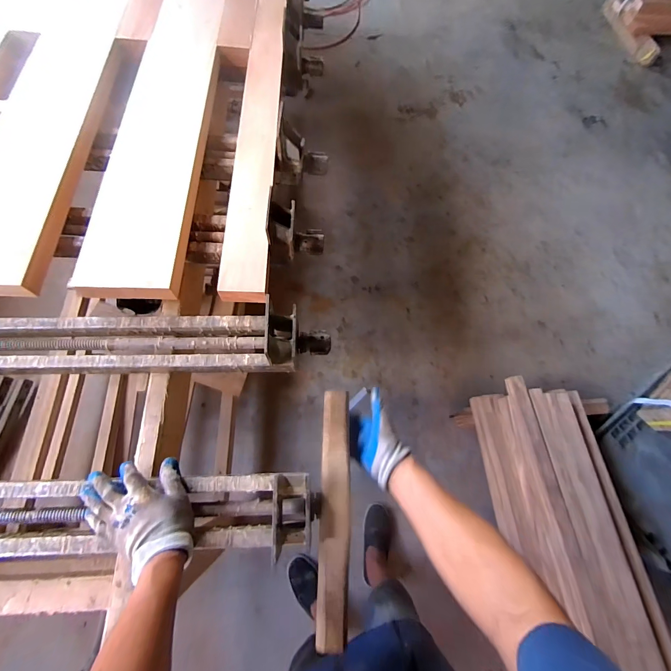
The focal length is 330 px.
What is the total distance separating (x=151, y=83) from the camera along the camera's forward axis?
808mm

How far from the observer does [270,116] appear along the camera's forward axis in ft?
2.625

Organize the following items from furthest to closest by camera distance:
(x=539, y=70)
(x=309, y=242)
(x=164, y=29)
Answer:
(x=539, y=70)
(x=164, y=29)
(x=309, y=242)

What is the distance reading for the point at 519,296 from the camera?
5.077 feet

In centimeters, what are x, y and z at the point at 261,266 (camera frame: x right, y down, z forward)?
(-15.0, -14.0, 66.8)

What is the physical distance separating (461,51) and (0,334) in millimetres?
2761

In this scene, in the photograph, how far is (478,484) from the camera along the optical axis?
1.271 metres

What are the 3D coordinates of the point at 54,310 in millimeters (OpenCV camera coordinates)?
(-1140, -100, 1341)

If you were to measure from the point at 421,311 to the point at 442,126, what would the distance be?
118.2 centimetres

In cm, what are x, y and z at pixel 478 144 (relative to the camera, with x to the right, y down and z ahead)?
(80.0, -107.0, 184.6)

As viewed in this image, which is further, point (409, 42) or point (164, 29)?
point (409, 42)

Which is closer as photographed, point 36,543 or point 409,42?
point 36,543

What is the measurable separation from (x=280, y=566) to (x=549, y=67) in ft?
10.014

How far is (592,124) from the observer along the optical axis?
5.950ft

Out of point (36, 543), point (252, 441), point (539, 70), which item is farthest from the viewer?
point (539, 70)

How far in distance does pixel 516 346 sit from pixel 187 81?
60.50 inches

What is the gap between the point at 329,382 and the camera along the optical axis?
1445mm

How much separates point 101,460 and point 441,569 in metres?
1.143

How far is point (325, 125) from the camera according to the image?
194.7 centimetres

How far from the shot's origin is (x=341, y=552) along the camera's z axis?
0.524 metres

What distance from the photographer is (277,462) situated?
1.312 metres

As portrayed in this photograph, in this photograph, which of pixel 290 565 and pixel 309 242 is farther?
pixel 290 565

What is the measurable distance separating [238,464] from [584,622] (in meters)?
1.162
